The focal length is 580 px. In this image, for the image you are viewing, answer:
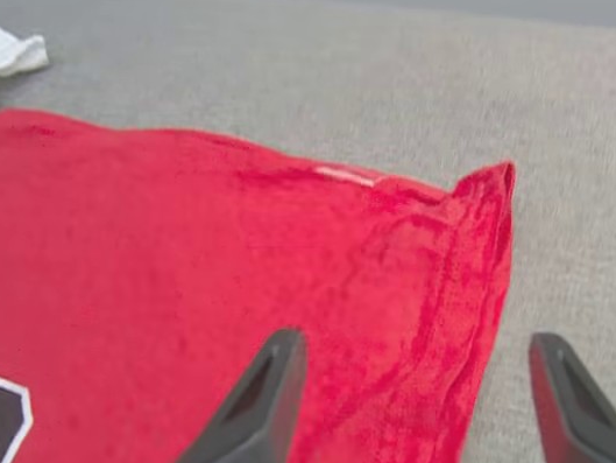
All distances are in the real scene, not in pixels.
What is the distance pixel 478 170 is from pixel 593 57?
0.428 ft

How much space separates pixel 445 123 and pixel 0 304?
8.38 inches

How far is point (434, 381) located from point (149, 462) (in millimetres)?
100

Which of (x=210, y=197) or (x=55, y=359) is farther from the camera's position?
(x=210, y=197)

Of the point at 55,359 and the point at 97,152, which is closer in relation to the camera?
the point at 55,359

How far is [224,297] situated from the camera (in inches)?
9.09

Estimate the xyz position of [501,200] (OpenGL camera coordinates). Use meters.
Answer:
(0.080, 0.014, -0.235)

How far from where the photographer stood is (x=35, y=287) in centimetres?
25.4

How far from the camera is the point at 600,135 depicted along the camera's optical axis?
264 millimetres

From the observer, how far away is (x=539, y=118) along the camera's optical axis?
0.915 ft

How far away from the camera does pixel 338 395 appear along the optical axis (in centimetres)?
19.4

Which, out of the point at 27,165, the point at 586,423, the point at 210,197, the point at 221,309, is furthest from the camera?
the point at 27,165

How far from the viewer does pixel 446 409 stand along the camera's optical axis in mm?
182

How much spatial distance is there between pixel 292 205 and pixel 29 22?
0.272 m

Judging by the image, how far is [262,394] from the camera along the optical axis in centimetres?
9.0

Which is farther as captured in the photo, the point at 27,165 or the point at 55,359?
the point at 27,165

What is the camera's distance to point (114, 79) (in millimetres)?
352

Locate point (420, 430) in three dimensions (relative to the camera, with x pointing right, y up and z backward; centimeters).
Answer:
(3.6, -6.5, -17.9)

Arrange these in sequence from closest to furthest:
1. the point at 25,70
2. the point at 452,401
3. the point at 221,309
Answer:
the point at 452,401, the point at 221,309, the point at 25,70

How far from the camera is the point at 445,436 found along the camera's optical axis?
6.99 inches

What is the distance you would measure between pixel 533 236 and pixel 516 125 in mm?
73

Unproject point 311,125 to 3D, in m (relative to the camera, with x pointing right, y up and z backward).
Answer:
(0.002, 0.053, -0.298)

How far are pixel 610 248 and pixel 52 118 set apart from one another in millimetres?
286
